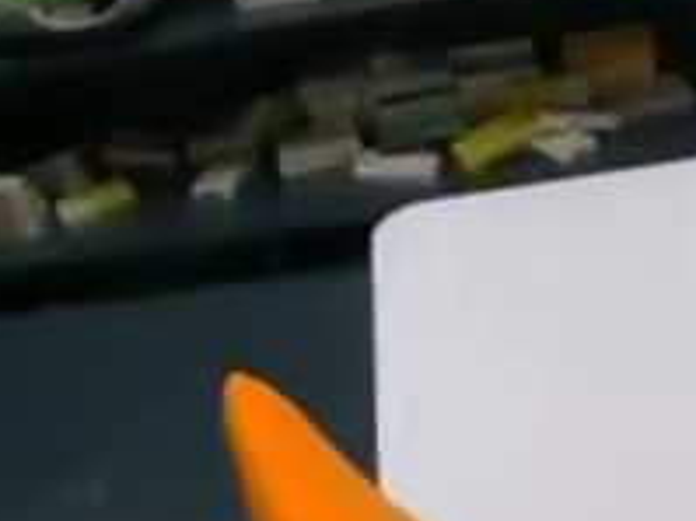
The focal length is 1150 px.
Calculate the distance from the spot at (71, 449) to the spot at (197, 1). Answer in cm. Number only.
72.0
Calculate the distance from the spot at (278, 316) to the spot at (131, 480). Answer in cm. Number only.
39.9
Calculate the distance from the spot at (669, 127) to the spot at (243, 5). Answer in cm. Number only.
73.6
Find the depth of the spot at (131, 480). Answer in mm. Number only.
1681
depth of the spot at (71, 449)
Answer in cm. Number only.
176.2
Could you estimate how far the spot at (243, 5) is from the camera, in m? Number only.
1.760
